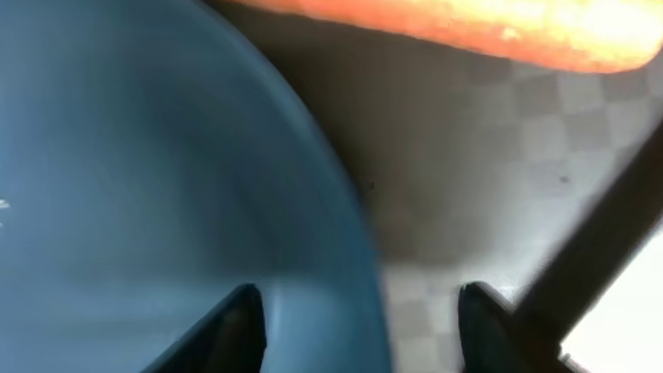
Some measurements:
* **gripper centering move for the carrot located at <562, 9>:** right: 4.8 cm; up: 5.4 cm
* **tool tip to the carrot located at <562, 9> along axis:** 3.9 cm
